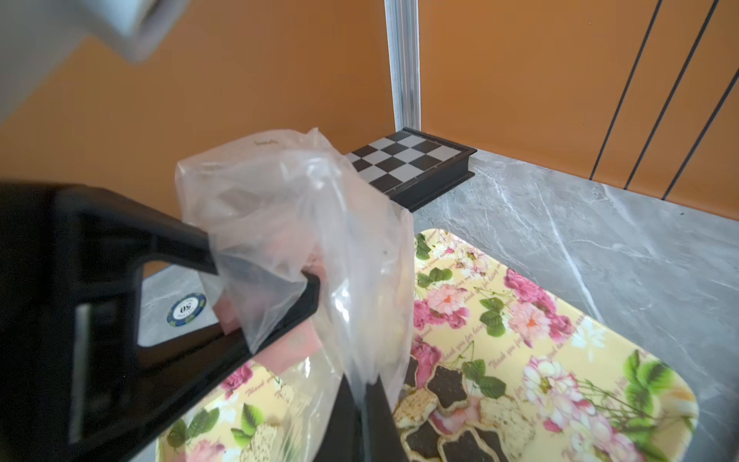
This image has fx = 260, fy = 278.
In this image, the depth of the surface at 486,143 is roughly 46.6 centimeters.
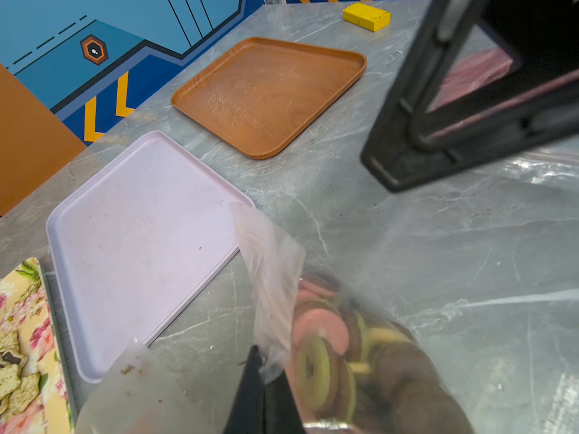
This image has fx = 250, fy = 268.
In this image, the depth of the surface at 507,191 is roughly 23.0 centimeters.
